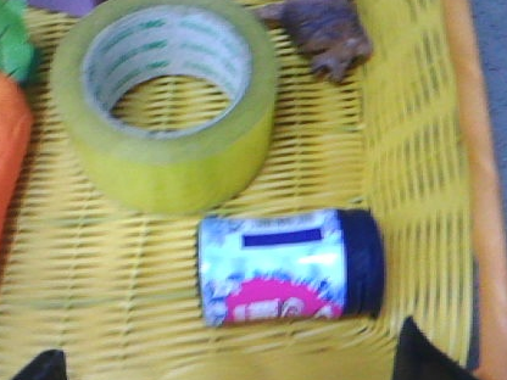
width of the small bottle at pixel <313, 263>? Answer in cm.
About 4.3 cm.

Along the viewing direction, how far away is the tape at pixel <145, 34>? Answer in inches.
About 12.7 in from the camera.

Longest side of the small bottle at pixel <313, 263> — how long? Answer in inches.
Roughly 3.0 in at its longest.

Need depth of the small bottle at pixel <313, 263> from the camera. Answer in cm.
About 24.7 cm from the camera.

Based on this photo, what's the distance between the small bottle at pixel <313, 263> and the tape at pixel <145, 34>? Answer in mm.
About 160 mm apart.

